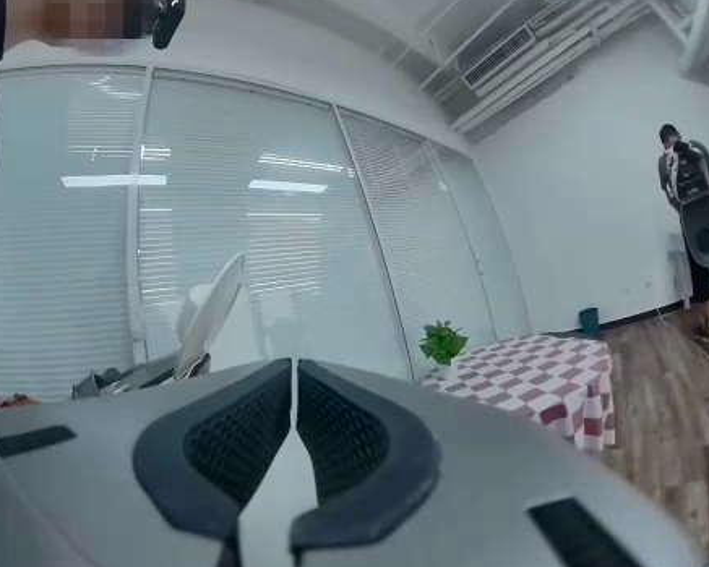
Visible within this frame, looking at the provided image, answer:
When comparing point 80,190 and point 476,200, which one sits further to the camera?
point 476,200

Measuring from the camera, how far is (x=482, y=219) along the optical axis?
242.6cm

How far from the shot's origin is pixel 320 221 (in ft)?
3.565

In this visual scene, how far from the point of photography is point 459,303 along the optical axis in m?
1.684

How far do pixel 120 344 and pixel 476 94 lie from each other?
3.712 metres

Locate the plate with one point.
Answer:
(210, 306)

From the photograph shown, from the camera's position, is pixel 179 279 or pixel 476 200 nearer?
pixel 179 279

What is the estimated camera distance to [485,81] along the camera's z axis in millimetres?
2146

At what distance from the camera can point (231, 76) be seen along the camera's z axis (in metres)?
0.888

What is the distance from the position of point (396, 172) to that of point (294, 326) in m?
1.275

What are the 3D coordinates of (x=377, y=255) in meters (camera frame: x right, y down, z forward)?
(0.119, -0.144, 1.264)

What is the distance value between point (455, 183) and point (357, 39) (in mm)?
1852

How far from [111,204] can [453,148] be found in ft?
10.061

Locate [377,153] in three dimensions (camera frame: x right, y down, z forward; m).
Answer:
(0.182, -0.875, 1.524)

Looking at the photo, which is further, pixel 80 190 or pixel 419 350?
pixel 419 350

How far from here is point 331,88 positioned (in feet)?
4.583

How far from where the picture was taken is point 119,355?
510mm

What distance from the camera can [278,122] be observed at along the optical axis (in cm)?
106.0
